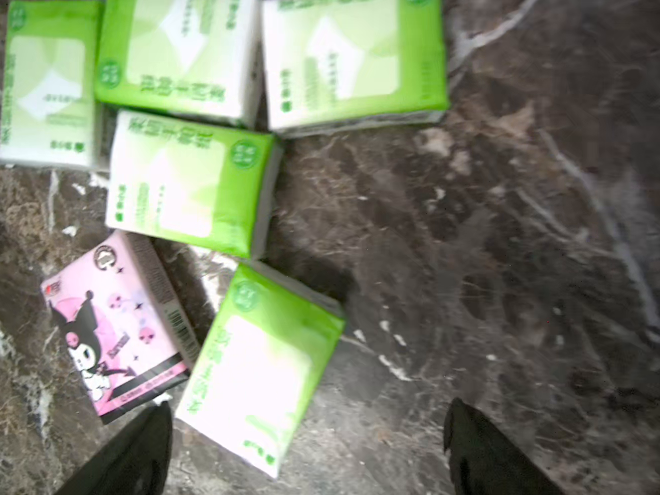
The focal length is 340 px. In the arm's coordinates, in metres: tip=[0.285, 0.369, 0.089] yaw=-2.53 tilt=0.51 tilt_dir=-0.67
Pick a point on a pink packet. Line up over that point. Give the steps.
Pink packet: pixel (110, 296)
Where the gripper would land: (324, 360)
Gap right in the picture ≈ -0.099 m
Gap up in the picture ≈ 0.022 m
Picture right, in the arm's axes = (cos(yaw), sin(yaw)) = (cos(-2.53), sin(-2.53)) = (-0.819, -0.574)
Picture up, in the arm's axes = (-sin(yaw), cos(yaw)) = (0.574, -0.819)
Move = gap right × picture right + gap up × picture up = -0.099 × (-0.819, -0.574) + 0.022 × (0.574, -0.819) = (0.094, 0.039) m
Goal = tip + move = (0.285, 0.369) + (0.094, 0.039) = (0.379, 0.408) m
Length of the move = √(0.094² + 0.039²) = 0.102 m
Lined up already (within 0.02 m)? 0.102 ≥ 0.02, so no
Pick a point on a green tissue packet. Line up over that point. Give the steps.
Green tissue packet: pixel (190, 175)
Where the gripper would land: (324, 360)
Gap right in the picture ≈ -0.058 m
Gap up in the picture ≈ 0.072 m
Picture right, in the arm's axes = (cos(yaw), sin(yaw)) = (cos(-2.53), sin(-2.53)) = (-0.819, -0.574)
Picture up, in the arm's axes = (-sin(yaw), cos(yaw)) = (0.574, -0.819)
Move = gap right × picture right + gap up × picture up = -0.058 × (-0.819, -0.574) + 0.072 × (0.574, -0.819) = (0.089, -0.026) m
Goal = tip + move = (0.285, 0.369) + (0.089, -0.026) = (0.374, 0.343) m
Length of the move = √(0.089² + (-0.026)²) = 0.093 m
Lined up already (within 0.02 m)? 0.093 ≥ 0.02, so no
